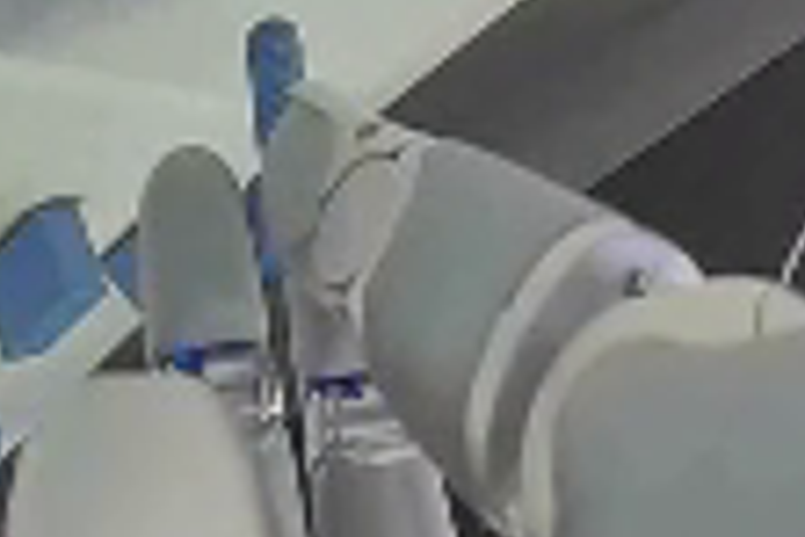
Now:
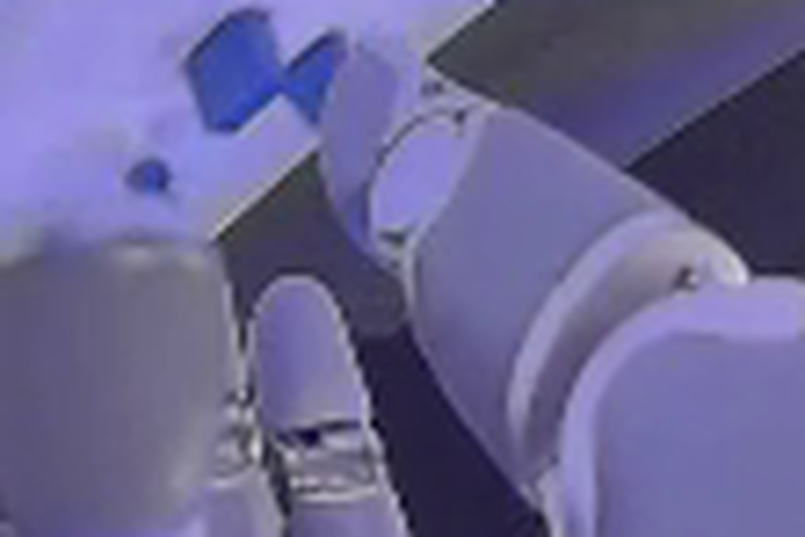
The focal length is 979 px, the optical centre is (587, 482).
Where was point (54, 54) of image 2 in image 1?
out of view
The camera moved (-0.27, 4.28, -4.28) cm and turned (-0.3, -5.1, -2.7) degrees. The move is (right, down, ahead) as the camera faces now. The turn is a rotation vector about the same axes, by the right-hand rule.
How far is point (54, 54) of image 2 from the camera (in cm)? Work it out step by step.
Match in image 1: out of view, so can't triangulate
Depth ≈ 19.1 cm
